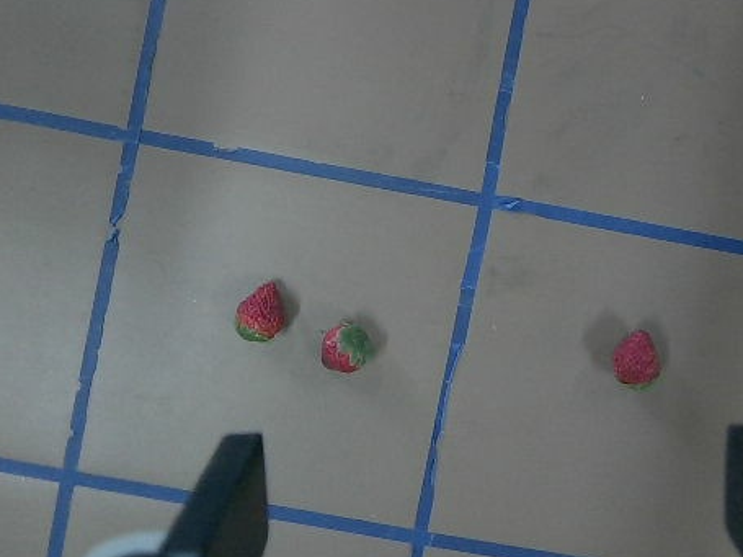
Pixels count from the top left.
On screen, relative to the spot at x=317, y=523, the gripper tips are higher.
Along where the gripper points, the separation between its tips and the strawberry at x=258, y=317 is 332 millimetres.
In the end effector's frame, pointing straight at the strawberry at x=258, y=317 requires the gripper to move down.
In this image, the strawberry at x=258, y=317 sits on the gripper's left.
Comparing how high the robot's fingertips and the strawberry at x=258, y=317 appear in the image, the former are lower.
